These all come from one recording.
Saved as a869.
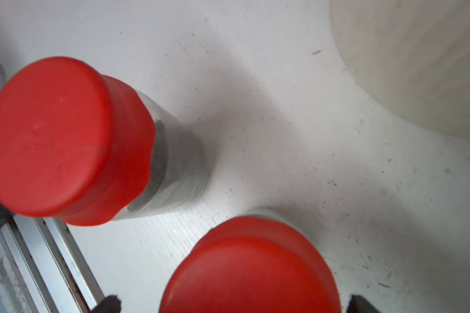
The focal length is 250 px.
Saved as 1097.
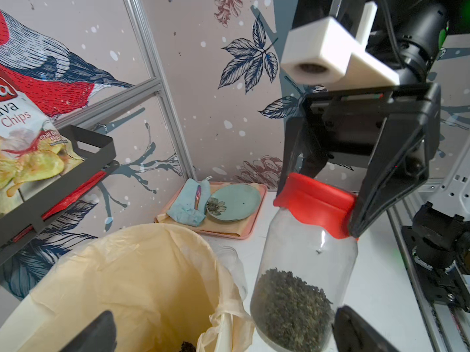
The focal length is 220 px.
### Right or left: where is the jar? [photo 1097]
right

